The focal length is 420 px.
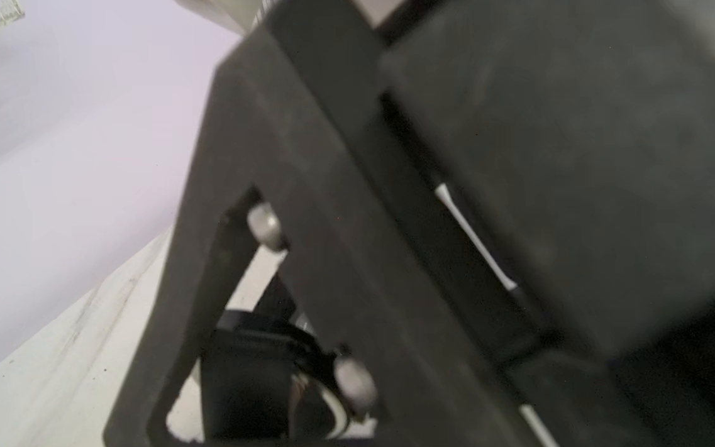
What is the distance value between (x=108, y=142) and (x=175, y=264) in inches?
23.27

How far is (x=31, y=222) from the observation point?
1.557 feet

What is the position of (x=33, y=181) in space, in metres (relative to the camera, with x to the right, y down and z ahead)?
(-0.412, -0.053, 0.471)

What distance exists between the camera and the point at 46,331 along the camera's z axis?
473 mm

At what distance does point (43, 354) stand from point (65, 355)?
0.121 feet

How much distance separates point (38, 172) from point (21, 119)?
6.2cm

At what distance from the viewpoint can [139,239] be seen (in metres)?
0.608

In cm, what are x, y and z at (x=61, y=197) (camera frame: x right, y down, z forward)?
(-39.5, -3.4, 50.2)

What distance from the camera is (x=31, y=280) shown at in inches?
18.92

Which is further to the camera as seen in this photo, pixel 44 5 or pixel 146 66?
pixel 146 66

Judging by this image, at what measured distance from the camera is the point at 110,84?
1.770 ft

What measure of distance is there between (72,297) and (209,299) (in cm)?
60.7

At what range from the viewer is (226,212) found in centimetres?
5.8

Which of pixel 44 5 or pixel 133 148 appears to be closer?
pixel 44 5

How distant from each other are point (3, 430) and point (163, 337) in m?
0.479

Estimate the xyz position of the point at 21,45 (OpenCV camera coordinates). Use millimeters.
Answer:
(-395, -200, 443)

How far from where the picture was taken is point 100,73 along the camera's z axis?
1.728 feet

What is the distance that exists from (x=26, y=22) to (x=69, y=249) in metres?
0.268

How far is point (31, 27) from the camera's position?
450 mm

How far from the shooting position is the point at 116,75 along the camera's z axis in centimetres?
54.4
